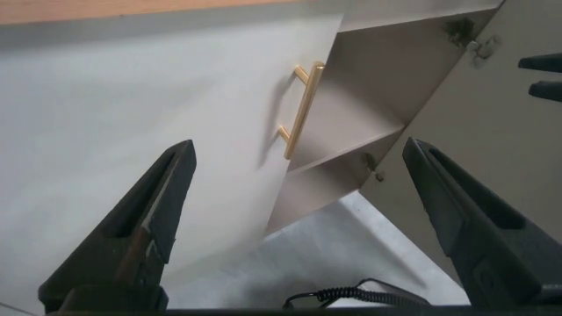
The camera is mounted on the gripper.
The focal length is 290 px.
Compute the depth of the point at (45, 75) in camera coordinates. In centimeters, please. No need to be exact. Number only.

18

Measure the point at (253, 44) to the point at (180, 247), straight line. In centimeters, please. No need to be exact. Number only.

40

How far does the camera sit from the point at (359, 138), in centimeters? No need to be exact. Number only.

62

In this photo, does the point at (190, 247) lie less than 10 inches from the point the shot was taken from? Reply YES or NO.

NO

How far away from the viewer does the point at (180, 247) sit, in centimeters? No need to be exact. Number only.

51

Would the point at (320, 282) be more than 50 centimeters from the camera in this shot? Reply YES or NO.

YES

